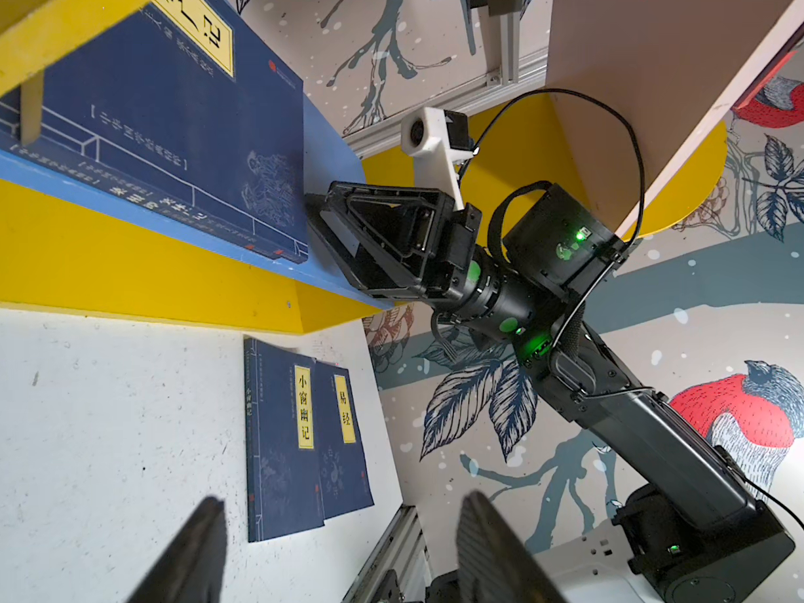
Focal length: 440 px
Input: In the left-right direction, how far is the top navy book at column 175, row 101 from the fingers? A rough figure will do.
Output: left by 7 centimetres
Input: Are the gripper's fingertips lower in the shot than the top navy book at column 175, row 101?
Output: yes
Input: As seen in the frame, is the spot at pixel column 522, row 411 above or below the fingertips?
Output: above
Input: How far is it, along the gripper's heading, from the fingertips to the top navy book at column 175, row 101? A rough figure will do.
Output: about 15 centimetres
